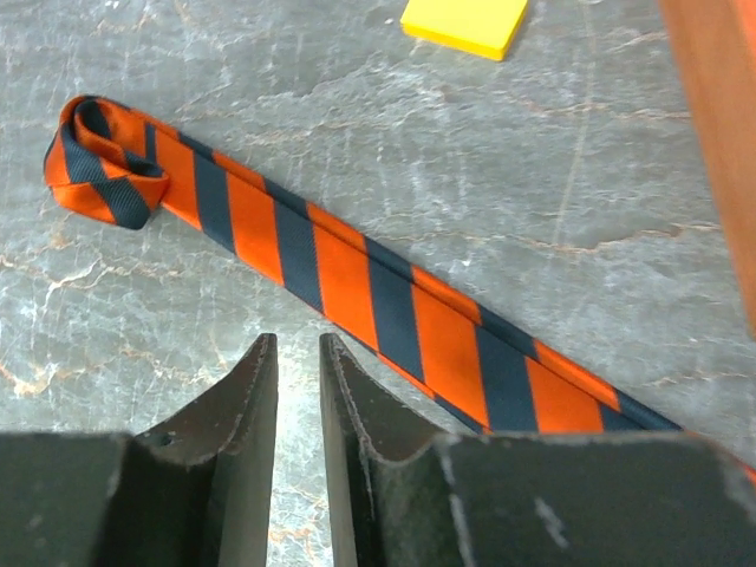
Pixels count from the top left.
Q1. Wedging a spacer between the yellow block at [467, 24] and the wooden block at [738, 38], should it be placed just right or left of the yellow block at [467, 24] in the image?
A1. Right

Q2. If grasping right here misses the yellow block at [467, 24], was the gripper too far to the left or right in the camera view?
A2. Left

